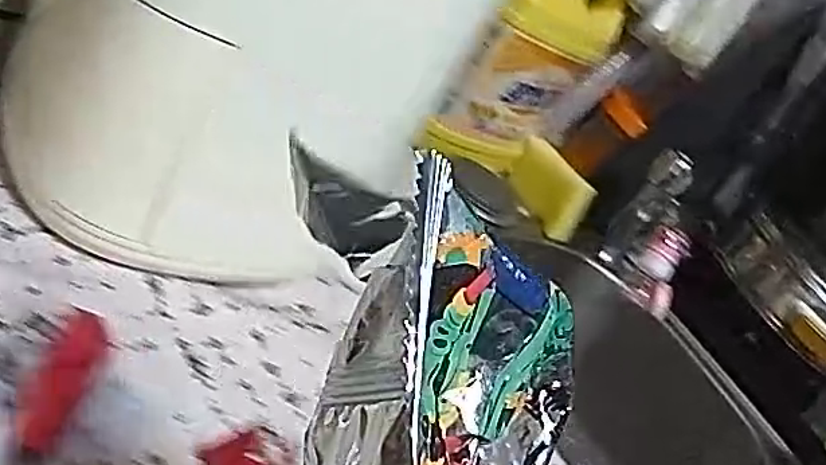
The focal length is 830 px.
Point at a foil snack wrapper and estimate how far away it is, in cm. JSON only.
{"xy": [443, 406], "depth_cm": 14.4}
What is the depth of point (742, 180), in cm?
83.7
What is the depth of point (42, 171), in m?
0.369
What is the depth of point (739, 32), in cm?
77.5
